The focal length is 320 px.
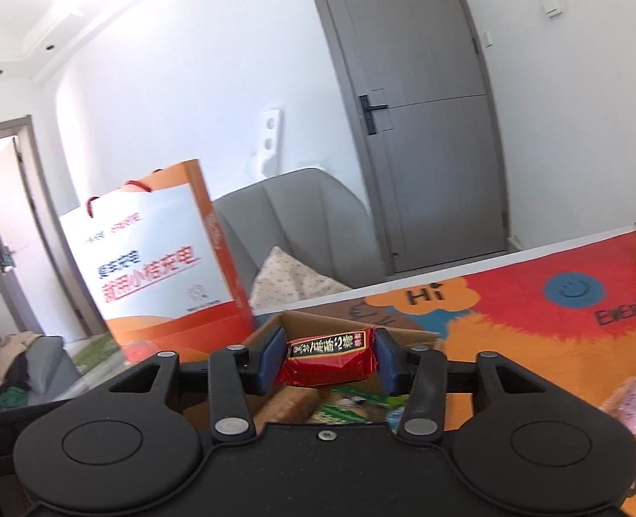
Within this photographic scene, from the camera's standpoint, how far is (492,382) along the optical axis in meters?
0.070

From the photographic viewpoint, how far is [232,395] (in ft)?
0.226

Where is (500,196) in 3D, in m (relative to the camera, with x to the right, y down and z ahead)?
(1.134, -0.386, 1.755)

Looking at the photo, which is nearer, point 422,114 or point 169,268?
point 169,268

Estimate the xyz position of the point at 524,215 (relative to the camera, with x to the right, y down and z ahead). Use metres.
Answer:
(1.170, -0.245, 1.548)

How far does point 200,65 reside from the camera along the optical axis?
5.330ft

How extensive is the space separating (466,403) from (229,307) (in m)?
0.308

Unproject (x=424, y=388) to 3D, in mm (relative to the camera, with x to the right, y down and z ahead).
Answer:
(26, 32, 72)

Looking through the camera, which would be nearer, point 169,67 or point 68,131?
point 169,67

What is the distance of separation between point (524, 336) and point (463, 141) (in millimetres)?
1676

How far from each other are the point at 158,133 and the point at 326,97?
1.109 metres

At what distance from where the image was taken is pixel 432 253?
6.418 ft

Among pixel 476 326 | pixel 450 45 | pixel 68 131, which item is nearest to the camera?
pixel 476 326

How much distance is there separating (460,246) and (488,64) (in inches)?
45.44

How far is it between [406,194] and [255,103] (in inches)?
40.86

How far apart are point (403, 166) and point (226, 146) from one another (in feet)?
3.481

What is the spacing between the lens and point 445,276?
1.554 feet

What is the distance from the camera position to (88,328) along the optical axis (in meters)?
2.394

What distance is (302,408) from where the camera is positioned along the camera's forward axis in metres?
0.262

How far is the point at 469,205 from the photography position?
180.4 cm

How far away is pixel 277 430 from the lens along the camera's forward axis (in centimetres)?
5.7

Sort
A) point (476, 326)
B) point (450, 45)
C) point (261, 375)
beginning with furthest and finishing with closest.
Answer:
point (450, 45)
point (476, 326)
point (261, 375)

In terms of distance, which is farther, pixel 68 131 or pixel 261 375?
pixel 68 131
